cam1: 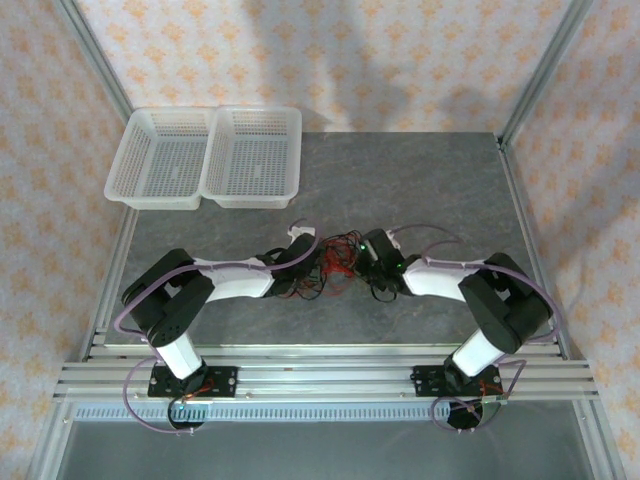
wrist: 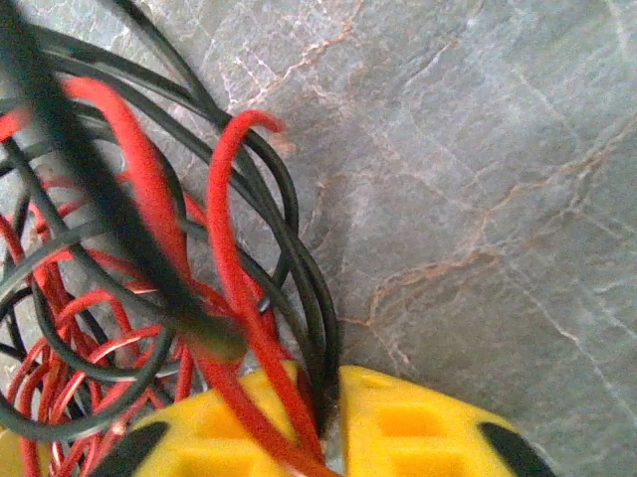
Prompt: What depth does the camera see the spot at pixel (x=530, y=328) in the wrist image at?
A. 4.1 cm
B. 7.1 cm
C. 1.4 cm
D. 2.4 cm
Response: B. 7.1 cm

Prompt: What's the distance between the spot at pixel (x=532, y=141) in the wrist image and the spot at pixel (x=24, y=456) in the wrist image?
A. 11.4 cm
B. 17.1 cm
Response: B. 17.1 cm

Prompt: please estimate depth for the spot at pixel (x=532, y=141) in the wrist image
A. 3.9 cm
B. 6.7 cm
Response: B. 6.7 cm

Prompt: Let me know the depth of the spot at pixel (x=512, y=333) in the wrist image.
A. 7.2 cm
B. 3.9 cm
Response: A. 7.2 cm

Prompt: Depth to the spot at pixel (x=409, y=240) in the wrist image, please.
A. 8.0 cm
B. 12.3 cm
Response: A. 8.0 cm

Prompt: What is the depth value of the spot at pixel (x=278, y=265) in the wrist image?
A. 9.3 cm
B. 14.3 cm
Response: A. 9.3 cm

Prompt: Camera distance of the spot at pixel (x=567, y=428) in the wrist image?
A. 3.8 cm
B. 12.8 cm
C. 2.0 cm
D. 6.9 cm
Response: D. 6.9 cm

